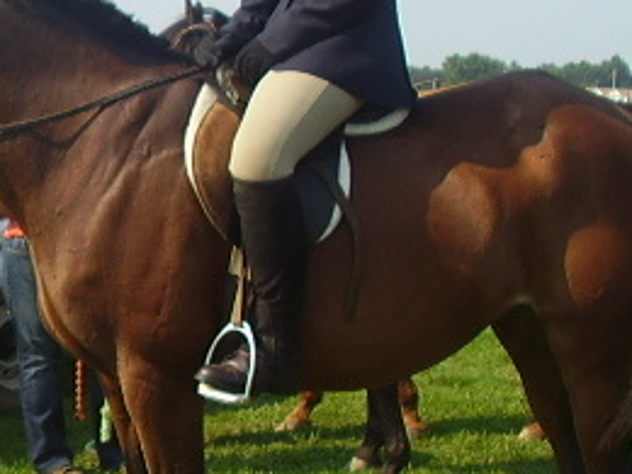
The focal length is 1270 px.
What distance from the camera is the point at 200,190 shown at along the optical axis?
394 centimetres

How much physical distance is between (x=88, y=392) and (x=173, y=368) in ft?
13.7

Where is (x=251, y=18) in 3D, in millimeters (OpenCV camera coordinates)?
(-219, -746, 4325)

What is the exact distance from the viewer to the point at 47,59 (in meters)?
4.17

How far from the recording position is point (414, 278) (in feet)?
13.5

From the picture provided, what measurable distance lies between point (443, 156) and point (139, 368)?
47.3 inches

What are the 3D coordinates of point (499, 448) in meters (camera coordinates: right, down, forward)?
(1.09, 1.25, 7.50)

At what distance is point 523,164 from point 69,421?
190 inches

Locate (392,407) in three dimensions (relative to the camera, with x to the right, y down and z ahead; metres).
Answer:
(0.40, 0.90, 6.68)

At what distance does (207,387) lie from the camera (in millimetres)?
3906

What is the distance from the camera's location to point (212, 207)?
3.94m

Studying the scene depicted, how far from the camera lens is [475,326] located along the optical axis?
14.1 feet

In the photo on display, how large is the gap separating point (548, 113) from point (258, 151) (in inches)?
43.4

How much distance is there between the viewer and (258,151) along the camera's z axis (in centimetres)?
380

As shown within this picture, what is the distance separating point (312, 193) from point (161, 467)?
99 centimetres

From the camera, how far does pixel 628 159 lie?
4.31m

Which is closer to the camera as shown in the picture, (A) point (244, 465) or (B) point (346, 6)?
(B) point (346, 6)

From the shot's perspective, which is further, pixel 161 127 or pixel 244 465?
pixel 244 465

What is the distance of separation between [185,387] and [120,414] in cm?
50

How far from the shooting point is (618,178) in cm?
428

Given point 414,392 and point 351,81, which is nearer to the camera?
point 351,81
